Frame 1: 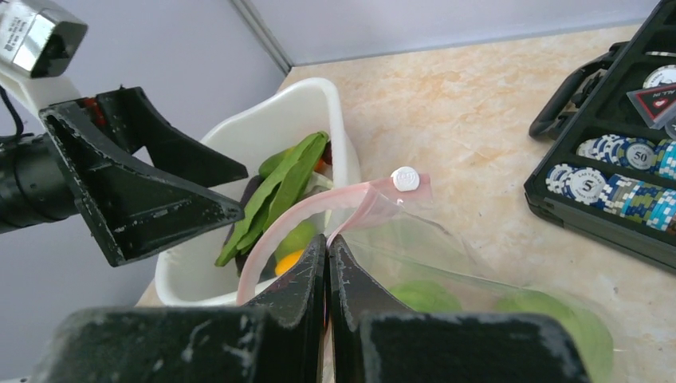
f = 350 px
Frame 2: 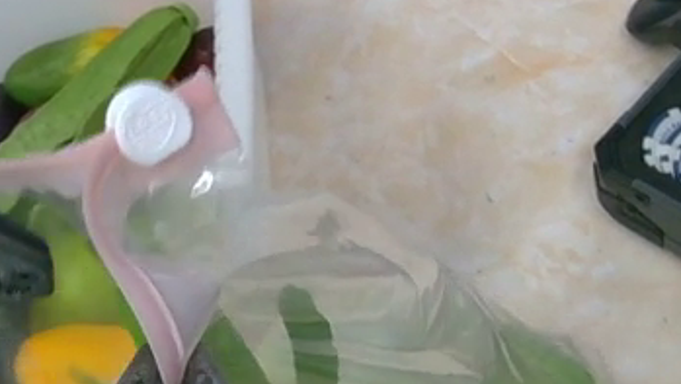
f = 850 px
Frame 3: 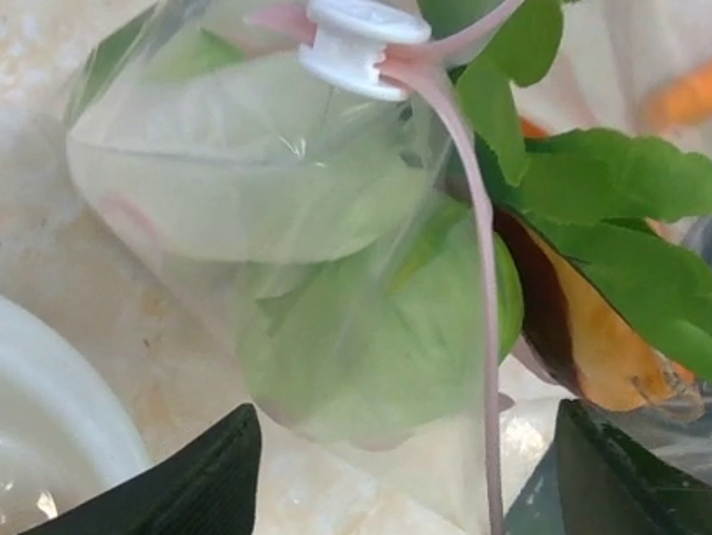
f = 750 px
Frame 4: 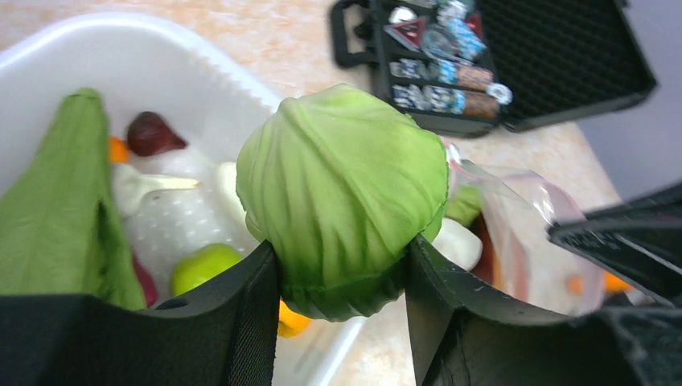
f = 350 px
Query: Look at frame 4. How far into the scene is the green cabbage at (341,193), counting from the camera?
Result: 11.8 centimeters
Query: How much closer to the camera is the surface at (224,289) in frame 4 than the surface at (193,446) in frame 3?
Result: 3.5 centimeters
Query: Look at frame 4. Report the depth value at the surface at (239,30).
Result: 51.0 centimeters
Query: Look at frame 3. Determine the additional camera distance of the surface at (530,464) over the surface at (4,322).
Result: 18.2 centimeters
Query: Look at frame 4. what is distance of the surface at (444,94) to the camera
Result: 51.4 centimeters
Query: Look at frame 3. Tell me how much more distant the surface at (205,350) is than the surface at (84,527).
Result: 28.1 centimeters
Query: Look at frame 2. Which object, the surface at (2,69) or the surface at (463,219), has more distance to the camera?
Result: the surface at (2,69)
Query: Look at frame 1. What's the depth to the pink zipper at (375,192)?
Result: 19.5 centimeters
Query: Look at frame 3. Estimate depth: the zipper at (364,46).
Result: 9.8 centimeters
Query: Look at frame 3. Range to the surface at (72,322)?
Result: 35.5 centimeters
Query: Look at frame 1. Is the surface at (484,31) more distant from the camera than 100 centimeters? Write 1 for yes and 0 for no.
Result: 0
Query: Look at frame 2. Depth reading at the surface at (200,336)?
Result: 13.4 centimeters
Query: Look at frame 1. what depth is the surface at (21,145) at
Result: 22.5 centimeters
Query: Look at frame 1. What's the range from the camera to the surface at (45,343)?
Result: 63.3 centimeters
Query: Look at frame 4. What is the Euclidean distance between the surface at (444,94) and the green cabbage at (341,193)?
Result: 44.7 centimeters
